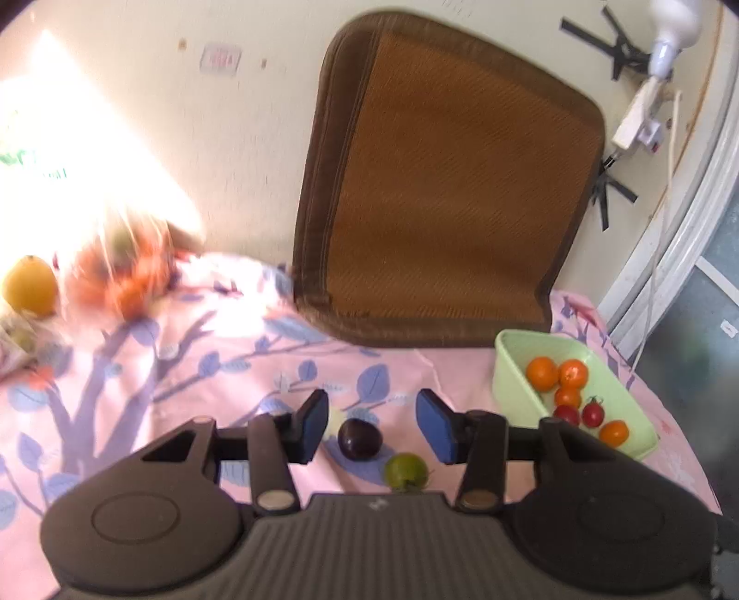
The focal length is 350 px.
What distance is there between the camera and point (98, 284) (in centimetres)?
22.1

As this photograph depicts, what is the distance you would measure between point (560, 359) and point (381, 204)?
0.880 feet

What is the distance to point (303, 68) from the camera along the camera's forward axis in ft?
0.771

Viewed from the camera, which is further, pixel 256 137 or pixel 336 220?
pixel 336 220

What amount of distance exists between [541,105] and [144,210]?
426 millimetres

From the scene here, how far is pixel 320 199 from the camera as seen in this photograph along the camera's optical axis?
0.315 metres

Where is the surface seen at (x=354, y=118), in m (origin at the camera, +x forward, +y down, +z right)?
(0.271, -0.178, -0.021)

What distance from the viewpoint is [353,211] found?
1.084 feet

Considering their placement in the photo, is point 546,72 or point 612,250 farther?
point 612,250

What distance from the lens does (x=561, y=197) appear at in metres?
0.387

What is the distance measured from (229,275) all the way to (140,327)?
0.345 feet

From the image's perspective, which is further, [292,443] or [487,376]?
[487,376]

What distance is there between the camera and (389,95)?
0.262 m

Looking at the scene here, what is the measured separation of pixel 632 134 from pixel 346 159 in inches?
15.49

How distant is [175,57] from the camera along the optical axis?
18.7 cm

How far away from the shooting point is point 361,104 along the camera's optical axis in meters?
0.263

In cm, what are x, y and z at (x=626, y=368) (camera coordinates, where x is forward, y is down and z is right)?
(47.3, 8.7, 42.5)

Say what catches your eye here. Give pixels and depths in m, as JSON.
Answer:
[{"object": "pink cloth", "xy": [194, 351], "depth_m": 0.240}]
